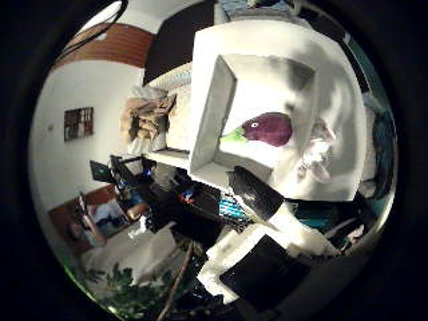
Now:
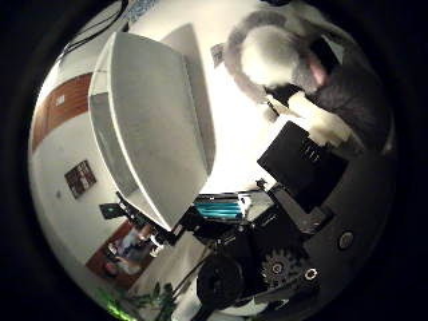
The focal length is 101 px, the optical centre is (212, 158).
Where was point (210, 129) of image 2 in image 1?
hidden
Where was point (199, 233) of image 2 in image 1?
[178, 229]
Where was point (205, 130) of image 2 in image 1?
hidden
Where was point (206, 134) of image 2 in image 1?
hidden
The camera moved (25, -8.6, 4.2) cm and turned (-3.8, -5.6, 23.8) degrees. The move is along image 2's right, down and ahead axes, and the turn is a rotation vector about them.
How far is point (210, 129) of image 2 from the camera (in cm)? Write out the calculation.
Same point in image 1: hidden, so can't triangulate
Estimated depth ≈ 21.2 cm
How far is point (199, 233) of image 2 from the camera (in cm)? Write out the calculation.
Same point in image 1: (178, 229)
Lens distortion: too large to triangulate
Estimated depth ≈ 128.1 cm
